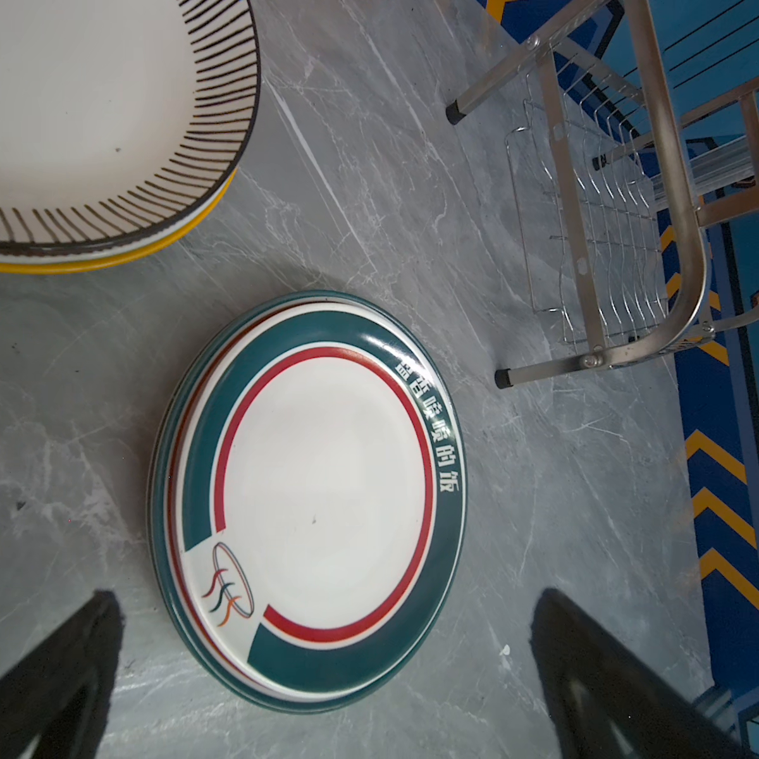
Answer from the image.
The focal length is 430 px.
The plate seen at <309, 478> lies to the gripper's left.
Along where the gripper points, the separation between its tips and the plate seen at <309, 478> is 11.3 centimetres.
